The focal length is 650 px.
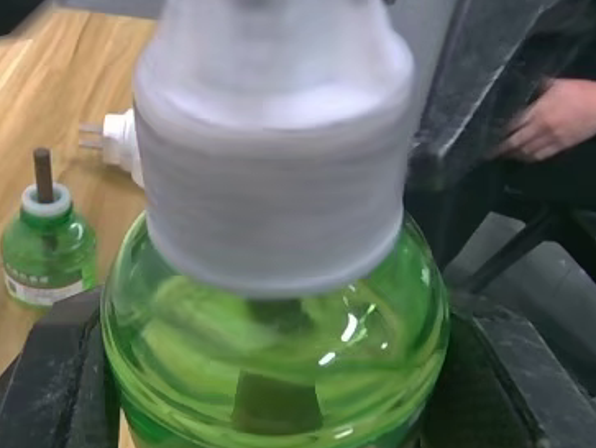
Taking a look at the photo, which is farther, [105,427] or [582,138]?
[582,138]

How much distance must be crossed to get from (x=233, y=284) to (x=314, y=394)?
0.015 m

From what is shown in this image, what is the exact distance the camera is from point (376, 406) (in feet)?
0.232

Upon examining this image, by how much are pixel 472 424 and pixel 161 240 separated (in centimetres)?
4.0

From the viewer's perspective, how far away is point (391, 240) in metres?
0.067

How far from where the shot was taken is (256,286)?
62 mm

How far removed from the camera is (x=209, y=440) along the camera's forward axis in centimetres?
6.9

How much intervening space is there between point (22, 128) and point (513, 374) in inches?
16.78

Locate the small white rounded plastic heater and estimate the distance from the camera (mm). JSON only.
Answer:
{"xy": [117, 140], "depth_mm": 388}

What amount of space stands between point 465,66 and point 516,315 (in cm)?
3.0

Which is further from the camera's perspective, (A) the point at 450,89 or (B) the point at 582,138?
(B) the point at 582,138

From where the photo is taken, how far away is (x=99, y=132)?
43.8 centimetres

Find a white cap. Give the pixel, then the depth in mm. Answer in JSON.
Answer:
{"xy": [273, 168], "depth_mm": 55}

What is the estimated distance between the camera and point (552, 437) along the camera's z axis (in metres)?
0.064

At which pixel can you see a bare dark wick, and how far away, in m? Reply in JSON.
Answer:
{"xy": [43, 178], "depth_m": 0.273}

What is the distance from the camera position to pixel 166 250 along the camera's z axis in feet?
0.211

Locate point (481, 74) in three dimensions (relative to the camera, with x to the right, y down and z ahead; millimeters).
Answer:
(19, -16, 73)

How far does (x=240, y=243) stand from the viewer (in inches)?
2.32

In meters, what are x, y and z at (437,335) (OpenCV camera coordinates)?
(0.016, 0.013, 0.076)

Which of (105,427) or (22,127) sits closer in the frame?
(105,427)
